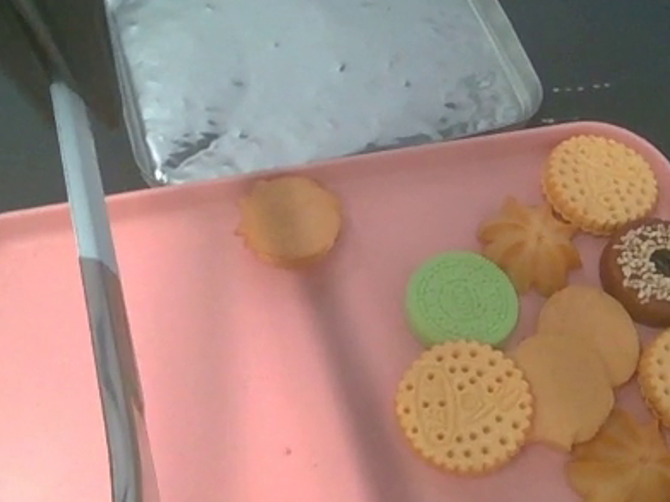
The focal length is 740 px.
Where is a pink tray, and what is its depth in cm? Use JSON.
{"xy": [276, 348], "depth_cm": 27.1}
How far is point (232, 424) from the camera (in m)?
0.26
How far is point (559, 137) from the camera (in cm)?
31.8
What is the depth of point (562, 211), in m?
0.30
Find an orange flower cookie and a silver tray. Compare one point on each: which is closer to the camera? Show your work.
Orange flower cookie: pixel (523, 235), depth ~ 28.9 cm
Silver tray: pixel (316, 43), depth ~ 33.7 cm
Compare the depths: 28.9 < 33.7
Closer to the camera: orange flower cookie
